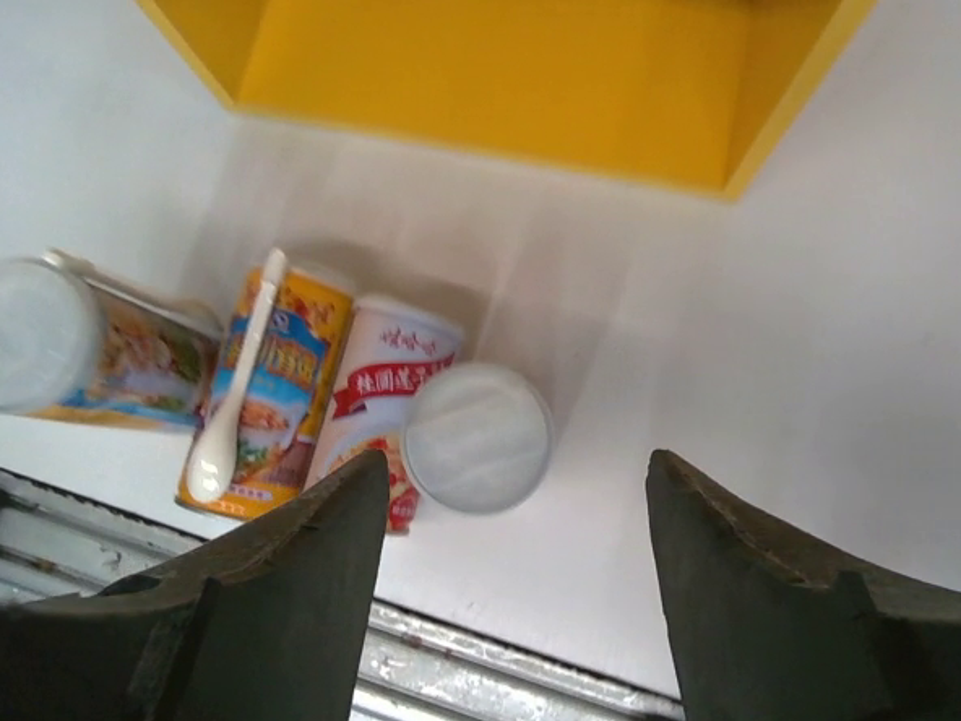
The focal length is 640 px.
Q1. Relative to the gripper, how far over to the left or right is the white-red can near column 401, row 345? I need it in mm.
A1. left by 62 mm

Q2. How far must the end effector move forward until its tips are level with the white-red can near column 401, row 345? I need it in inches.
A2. 5.9 in

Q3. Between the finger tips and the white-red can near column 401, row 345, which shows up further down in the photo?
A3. the finger tips

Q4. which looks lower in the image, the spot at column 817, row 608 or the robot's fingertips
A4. the spot at column 817, row 608

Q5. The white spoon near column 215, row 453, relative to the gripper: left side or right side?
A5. left

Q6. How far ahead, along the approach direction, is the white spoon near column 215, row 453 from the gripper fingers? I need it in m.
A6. 0.095 m

